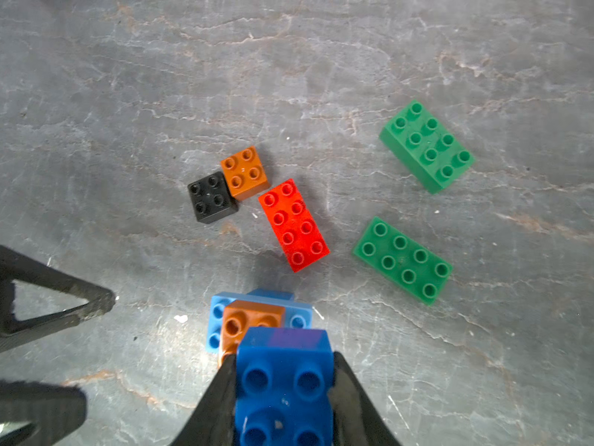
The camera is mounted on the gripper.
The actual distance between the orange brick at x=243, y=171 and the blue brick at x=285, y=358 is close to fifteen centimetres.
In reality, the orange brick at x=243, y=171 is three centimetres wide.
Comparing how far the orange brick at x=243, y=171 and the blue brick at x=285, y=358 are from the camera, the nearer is the blue brick.
